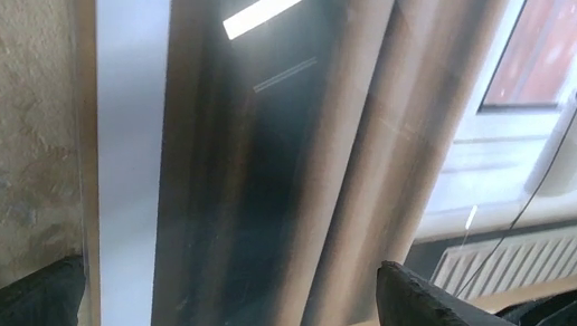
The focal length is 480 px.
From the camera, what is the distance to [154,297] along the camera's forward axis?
0.538ft

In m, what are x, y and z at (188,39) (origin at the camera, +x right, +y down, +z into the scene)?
(-0.025, -0.031, 0.122)

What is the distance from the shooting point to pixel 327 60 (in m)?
0.140

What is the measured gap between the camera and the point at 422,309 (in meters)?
0.109

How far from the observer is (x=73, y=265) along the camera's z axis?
13.0cm

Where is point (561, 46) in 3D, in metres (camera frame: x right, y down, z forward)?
(0.095, -0.041, 0.175)

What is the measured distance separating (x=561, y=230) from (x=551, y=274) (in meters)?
0.039

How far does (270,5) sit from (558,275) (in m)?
0.241

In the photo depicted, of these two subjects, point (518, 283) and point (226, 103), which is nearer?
point (226, 103)

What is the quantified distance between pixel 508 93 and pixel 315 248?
89 mm

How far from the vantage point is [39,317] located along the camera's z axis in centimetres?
10.8

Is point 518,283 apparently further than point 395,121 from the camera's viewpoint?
Yes

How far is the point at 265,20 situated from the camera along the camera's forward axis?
12.7cm

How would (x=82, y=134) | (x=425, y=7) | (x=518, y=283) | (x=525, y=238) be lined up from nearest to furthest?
(x=82, y=134) → (x=425, y=7) → (x=525, y=238) → (x=518, y=283)

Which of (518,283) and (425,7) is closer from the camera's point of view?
(425,7)

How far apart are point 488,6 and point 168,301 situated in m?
0.143

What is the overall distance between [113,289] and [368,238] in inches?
3.84

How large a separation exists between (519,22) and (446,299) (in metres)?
0.100

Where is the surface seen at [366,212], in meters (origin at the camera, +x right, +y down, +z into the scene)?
(0.029, 0.019, 0.182)

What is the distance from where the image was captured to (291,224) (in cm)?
17.0

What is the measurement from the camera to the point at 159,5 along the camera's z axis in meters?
0.115

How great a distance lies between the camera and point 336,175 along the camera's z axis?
16.6 cm

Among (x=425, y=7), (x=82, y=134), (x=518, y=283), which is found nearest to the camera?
(x=82, y=134)
